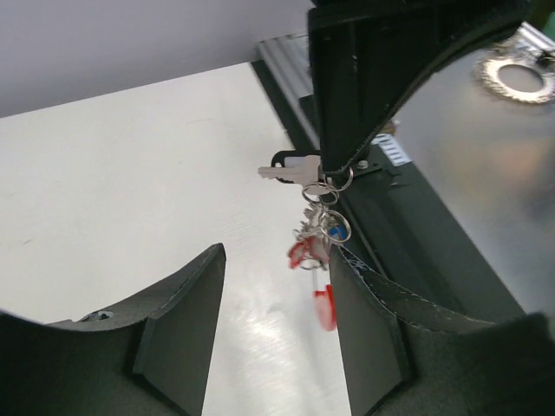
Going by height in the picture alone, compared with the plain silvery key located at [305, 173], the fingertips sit lower.
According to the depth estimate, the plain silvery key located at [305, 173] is 215 millimeters from the camera.
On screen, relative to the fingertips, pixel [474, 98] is higher.
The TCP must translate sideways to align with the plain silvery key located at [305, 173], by 18 millimeters right.
